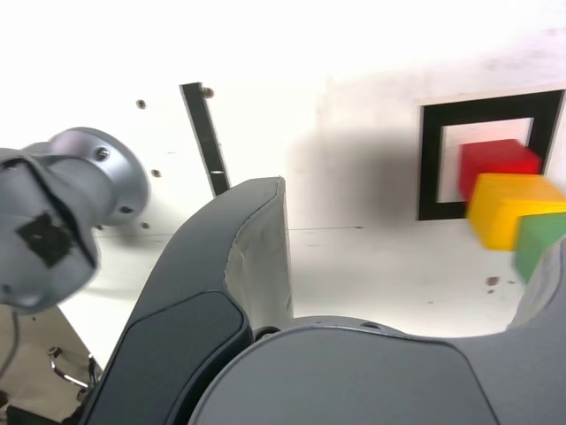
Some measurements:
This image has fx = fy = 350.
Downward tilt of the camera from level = 57 degrees
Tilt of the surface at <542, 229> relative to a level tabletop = 86 degrees
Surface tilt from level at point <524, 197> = 87 degrees
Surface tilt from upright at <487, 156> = 1 degree
